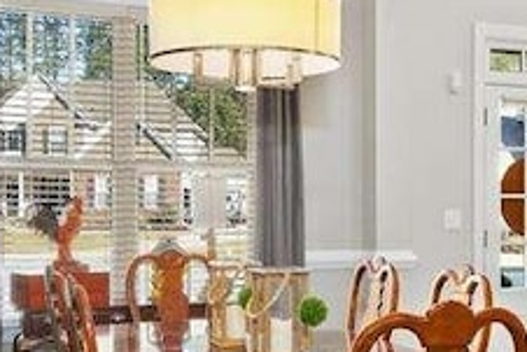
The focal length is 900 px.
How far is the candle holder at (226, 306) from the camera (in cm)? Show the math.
Opposite edges: (225, 261), (227, 350)
True size ≈ 32.1 cm
Size in pixels = sqrt((227 - 225)^2 + (350 - 261)^2) = 89 px
Distance from the camera = focal length * true size / size in pixels = 900 * 32.1 / 89 = 324.6 cm
